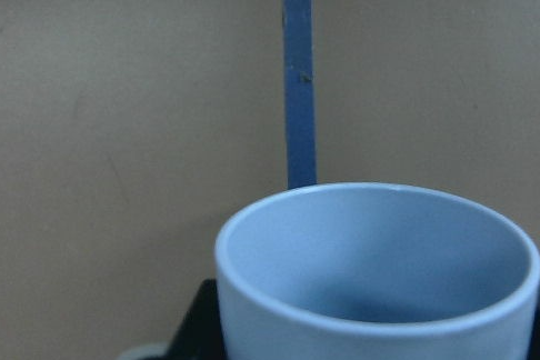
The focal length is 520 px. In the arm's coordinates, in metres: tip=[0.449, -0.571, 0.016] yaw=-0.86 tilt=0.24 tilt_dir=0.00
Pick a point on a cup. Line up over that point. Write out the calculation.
Cup: at (347, 278)
Going straight down, the gripper lands at: (367, 294)
Offset right in the picture ≈ -0.005 m
Offset up in the picture ≈ 0.005 m
Picture right, in the arm's axes = (cos(yaw), sin(yaw)) = (cos(-0.86), sin(-0.86)) = (0.652, -0.758)
Picture up, in the arm's axes = (-sin(yaw), cos(yaw)) = (0.758, 0.652)
Move = offset right * picture right + offset up * picture up = -0.005 * (0.652, -0.758) + 0.005 * (0.758, 0.652) = (0.001, 0.007) m
Goal = tip + move = (0.449, -0.571) + (0.001, 0.007) = (0.450, -0.564) m
Length of the move = sqrt(0.001^2 + 0.007^2) = 0.007 m
Lined up already (within 0.02 m)? 0.007 < 0.02, so yes
